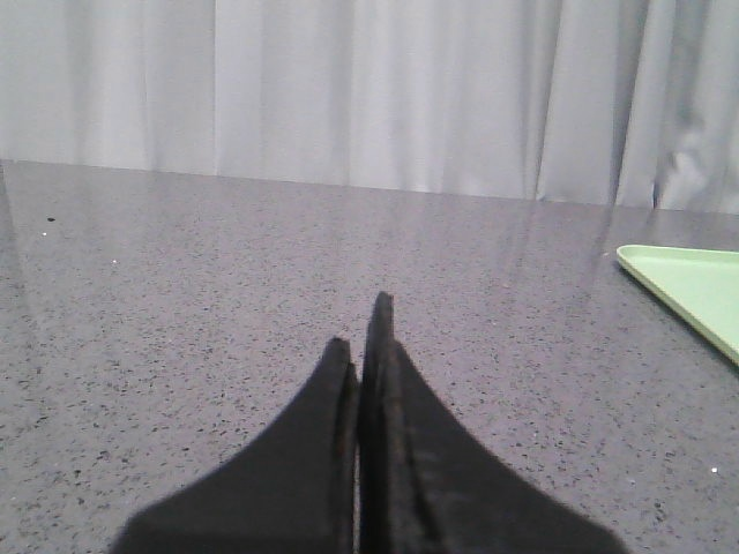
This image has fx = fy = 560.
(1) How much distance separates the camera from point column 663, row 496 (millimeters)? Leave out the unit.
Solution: 244
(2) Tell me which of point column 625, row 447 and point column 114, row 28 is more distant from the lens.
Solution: point column 114, row 28
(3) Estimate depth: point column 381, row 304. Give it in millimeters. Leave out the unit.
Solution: 138
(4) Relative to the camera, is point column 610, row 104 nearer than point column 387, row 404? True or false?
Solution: False.
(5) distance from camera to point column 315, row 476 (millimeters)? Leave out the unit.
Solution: 68
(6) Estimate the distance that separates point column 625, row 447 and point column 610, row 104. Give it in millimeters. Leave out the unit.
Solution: 572
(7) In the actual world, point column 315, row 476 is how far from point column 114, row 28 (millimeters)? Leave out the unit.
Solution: 783
